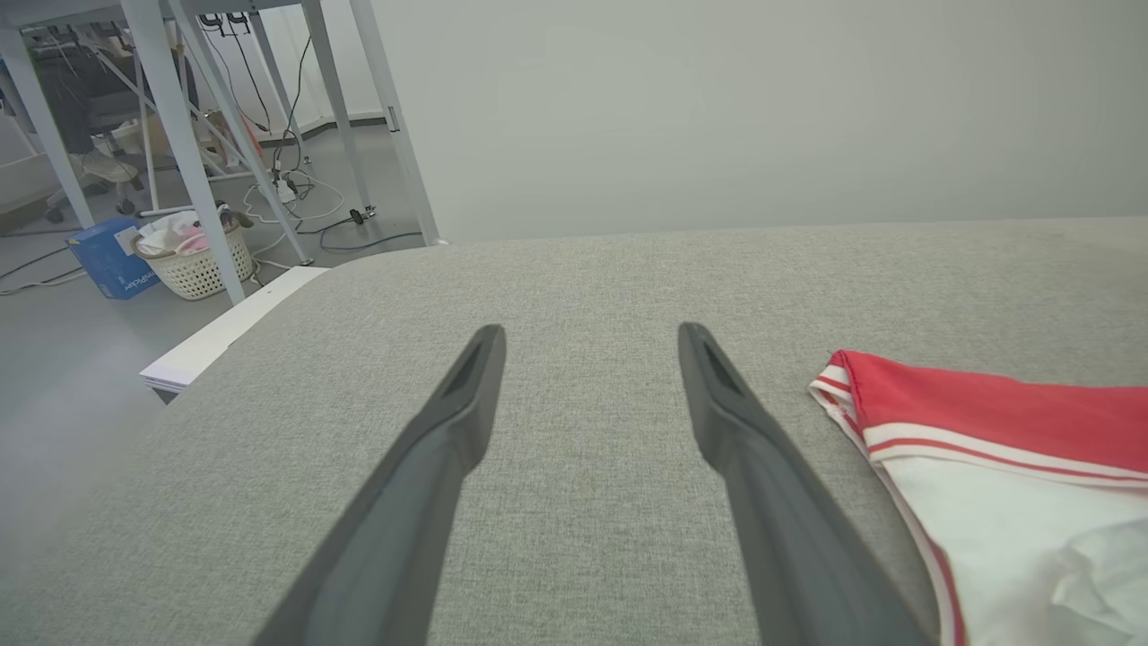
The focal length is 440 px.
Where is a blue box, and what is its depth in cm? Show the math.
Position in the image: (121, 272)
Endpoints: (97, 223), (129, 297)
Apparent span = sqrt((129 - 97)^2 + (297 - 223)^2) = 81 px
True span: about 23.3 cm
Depth = focal length * true span / apparent span = 440 * 23.3 / 81 = 126.6 cm
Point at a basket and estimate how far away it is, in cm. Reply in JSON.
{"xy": [189, 272], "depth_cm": 116.1}
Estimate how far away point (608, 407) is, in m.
0.24
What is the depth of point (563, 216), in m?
0.69
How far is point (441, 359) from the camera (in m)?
0.30
